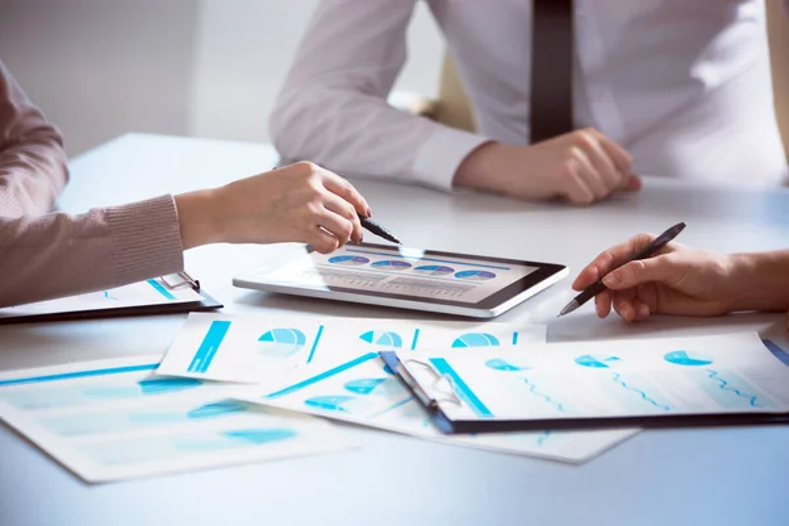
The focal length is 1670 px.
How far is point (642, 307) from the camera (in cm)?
132.7
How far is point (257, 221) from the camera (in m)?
1.347
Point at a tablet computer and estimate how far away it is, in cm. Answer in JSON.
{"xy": [406, 278], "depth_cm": 139.0}
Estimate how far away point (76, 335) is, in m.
1.275
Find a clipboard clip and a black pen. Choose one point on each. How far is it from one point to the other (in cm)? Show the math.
Clipboard clip: pixel (434, 388), depth ≈ 116.7 cm
Black pen: pixel (637, 255), depth ≈ 135.8 cm
Gap in the image plane ≈ 19.3 cm
Depth gap = 135.8 - 116.7 = 19.1 cm
Distance = √(gap in the image plane² + depth gap²) = √(19.3² + 19.1²) = 27.2 cm
